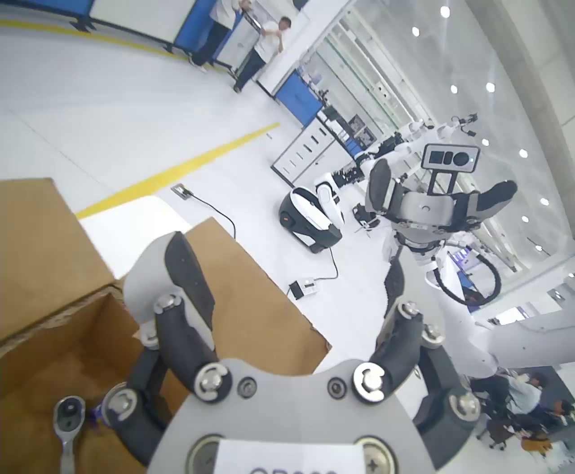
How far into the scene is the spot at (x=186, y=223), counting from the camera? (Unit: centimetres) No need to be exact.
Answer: 53 centimetres
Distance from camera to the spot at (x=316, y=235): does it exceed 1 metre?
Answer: yes
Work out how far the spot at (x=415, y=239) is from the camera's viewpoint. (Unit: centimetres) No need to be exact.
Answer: 29 centimetres
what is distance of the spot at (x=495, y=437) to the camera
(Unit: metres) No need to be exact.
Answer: 2.68 metres
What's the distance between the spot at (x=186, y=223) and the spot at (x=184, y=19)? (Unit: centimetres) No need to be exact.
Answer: 368 centimetres
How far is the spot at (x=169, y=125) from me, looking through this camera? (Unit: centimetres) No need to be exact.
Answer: 183 centimetres
